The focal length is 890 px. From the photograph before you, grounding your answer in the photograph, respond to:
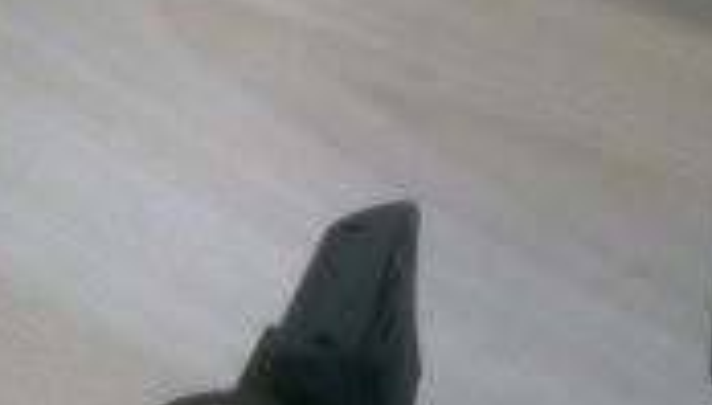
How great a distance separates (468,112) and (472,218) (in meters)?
0.022

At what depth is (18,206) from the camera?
0.551 feet

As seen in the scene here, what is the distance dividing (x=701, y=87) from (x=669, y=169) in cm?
2.0

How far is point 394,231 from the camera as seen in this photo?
96 mm

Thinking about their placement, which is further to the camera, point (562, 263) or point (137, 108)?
point (137, 108)

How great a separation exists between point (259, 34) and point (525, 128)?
0.183 feet

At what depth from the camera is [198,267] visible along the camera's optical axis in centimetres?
15.9

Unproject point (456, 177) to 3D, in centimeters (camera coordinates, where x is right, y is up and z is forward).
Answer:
(1.9, 0.4, 16.1)

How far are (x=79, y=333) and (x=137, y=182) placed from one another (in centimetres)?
2.9

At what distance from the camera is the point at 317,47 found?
0.581 ft

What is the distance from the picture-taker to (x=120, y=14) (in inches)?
7.30

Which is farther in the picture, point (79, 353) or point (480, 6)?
point (480, 6)

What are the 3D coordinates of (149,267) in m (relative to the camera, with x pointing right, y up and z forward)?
(-0.035, -0.011, 0.160)

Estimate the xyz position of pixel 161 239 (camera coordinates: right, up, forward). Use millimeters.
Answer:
(-33, -7, 162)

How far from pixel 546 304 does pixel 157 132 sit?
7.8cm

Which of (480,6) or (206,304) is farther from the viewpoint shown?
(480,6)

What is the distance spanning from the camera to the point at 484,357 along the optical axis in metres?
0.146

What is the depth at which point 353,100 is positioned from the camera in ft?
0.561

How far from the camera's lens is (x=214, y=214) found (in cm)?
16.3

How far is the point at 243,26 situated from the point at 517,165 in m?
0.062

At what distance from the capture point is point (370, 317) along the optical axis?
0.262 ft
